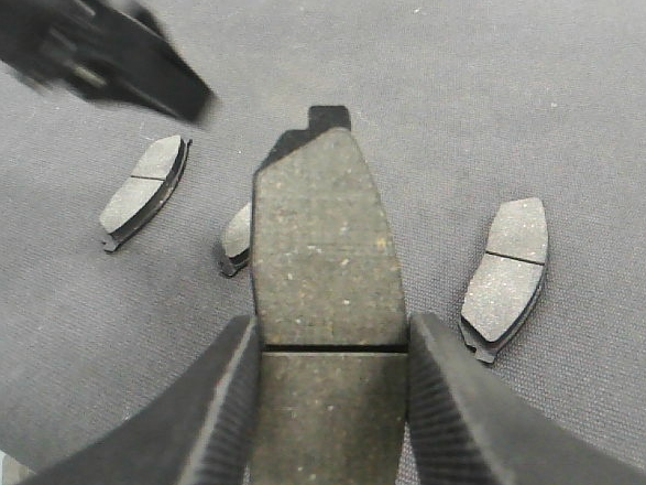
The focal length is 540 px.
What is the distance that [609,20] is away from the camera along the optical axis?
44.1cm

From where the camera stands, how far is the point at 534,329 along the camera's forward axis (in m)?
0.29

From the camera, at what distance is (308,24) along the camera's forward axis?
526 mm

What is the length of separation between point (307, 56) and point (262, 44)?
5.5 centimetres

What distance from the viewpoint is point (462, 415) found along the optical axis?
3.09 inches

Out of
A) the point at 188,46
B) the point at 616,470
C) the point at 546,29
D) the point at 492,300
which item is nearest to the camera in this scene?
the point at 616,470

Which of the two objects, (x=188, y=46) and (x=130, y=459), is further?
(x=188, y=46)

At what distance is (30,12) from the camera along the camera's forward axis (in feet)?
0.70

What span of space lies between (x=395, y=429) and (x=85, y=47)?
0.643ft

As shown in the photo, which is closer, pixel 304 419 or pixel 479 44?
pixel 304 419

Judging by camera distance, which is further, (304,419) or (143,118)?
(143,118)

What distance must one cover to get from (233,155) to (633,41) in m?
0.32

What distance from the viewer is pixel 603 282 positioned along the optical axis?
301 mm

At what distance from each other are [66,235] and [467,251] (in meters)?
0.29

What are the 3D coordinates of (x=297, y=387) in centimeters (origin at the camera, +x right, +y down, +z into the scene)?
(-0.5, 3.0, 11.5)

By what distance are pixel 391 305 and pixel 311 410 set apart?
27 millimetres

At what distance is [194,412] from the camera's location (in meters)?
0.08

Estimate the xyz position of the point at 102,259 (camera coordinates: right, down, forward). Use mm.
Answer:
(-155, 12, 391)

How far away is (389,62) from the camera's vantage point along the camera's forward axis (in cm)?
46.4

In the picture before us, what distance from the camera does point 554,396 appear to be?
27.1 cm

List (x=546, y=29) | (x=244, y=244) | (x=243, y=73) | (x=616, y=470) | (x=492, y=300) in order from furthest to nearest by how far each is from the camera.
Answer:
(x=243, y=73) → (x=546, y=29) → (x=244, y=244) → (x=492, y=300) → (x=616, y=470)

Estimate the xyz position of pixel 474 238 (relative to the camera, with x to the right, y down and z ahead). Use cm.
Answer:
(9.3, -0.2, 33.5)

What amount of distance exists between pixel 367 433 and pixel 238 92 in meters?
0.41
